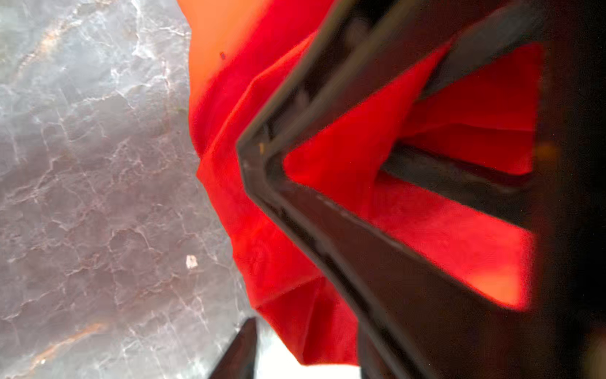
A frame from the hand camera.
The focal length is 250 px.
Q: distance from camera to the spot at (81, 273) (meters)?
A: 0.149 meters
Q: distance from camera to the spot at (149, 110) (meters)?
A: 0.149 meters
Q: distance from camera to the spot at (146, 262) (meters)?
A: 0.144 meters
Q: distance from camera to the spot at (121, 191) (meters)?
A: 0.148 meters
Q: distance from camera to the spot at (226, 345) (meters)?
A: 0.135 meters
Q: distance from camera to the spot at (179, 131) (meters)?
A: 0.145 meters
